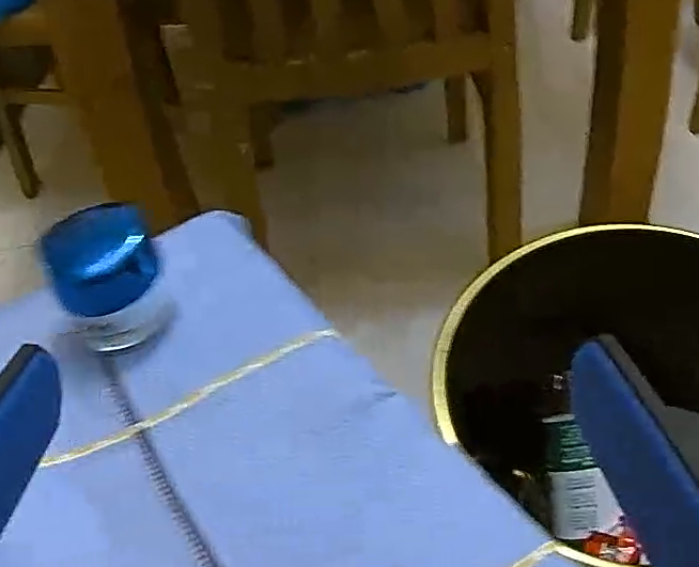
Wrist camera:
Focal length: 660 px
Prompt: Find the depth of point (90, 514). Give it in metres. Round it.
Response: In camera coordinates, point (90, 514) has a depth of 0.26 metres.

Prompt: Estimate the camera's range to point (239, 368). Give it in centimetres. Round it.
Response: The distance from the camera to point (239, 368) is 32 centimetres.

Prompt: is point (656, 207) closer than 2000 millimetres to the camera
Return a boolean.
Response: true

